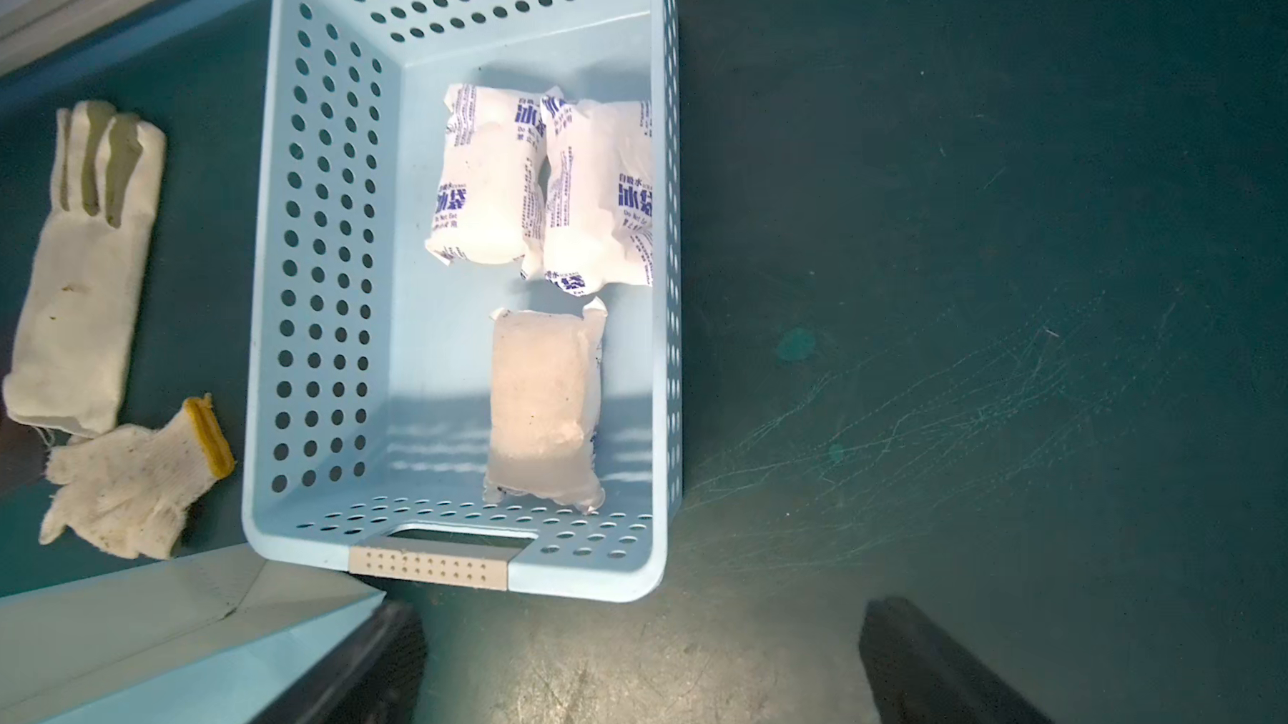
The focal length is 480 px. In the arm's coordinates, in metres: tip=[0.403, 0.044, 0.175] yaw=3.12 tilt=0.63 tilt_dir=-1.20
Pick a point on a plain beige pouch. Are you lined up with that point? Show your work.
Plain beige pouch: at (544, 371)
Where the gripper would land if lowered straight down: (720, 507)
Error right in the picture ≈ -0.082 m
Error up in the picture ≈ 0.064 m
Picture right, in the arm's axes = (cos(yaw), sin(yaw)) = (cos(3.12), sin(3.12)) = (-1.000, 0.022)
Picture up, in the arm's axes = (-sin(yaw), cos(yaw)) = (-0.022, -1.000)
Move = error right × picture right + error up × picture up = -0.082 × (-1.000, 0.022) + 0.064 × (-0.022, -1.000) = (0.081, -0.066) m
Goal = tip + move = (0.403, 0.044) + (0.081, -0.066) = (0.484, -0.022) m
Length of the move = √(0.081² + (-0.066)²) = 0.104 m
Lined up (within 0.02 m)? 0.104 ≥ 0.02, so no
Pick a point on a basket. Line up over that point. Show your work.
Basket: at (368, 407)
Where the gripper would land if lowered straight down: (720, 507)
Error right in the picture ≈ -0.214 m
Error up in the picture ≈ 0.048 m
Picture right, in the arm's axes = (cos(yaw), sin(yaw)) = (cos(3.12), sin(3.12)) = (-1.000, 0.022)
Picture up, in the arm's axes = (-sin(yaw), cos(yaw)) = (-0.022, -1.000)
Move = error right × picture right + error up × picture up = -0.214 × (-1.000, 0.022) + 0.048 × (-0.022, -1.000) = (0.213, -0.053) m
Goal = tip + move = (0.403, 0.044) + (0.213, -0.053) = (0.616, -0.009) m
Length of the move = √(0.213² + (-0.053)²) = 0.219 m
Already lined up (within 0.02 m)? 0.219 ≥ 0.02, so no
